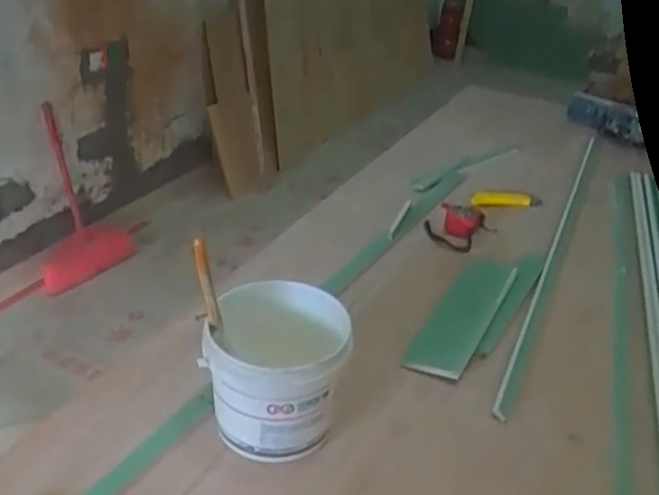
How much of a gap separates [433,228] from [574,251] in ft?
0.810

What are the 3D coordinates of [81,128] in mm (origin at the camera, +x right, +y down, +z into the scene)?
(-942, -451, 2593)

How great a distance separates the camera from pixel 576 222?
1.279 meters

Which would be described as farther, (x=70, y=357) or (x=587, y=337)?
(x=70, y=357)

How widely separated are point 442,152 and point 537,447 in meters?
0.877

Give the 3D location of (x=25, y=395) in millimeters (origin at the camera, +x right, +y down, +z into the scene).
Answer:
(-825, 401, 1851)

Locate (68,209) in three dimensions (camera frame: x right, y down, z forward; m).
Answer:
(-0.933, -0.137, 2.433)

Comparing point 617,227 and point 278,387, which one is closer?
point 278,387

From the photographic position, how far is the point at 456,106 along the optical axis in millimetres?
1868

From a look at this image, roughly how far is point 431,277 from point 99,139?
193.4cm

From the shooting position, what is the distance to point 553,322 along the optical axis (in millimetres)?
1001

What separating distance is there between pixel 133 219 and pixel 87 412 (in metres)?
2.098

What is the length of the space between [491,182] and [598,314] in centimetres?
46.8

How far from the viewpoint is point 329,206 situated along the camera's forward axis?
1.234 metres

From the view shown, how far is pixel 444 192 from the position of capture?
139.9 cm

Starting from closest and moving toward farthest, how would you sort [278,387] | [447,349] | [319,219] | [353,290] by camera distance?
[278,387] → [447,349] → [353,290] → [319,219]

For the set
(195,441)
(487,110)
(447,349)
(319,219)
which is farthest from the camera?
(487,110)

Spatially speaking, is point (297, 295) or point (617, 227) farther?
point (617, 227)

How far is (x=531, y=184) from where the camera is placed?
1433 mm

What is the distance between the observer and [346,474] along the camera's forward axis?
74.5 cm

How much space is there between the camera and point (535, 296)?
1.055 metres

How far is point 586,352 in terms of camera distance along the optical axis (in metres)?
0.949

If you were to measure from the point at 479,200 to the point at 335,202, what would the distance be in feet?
0.961
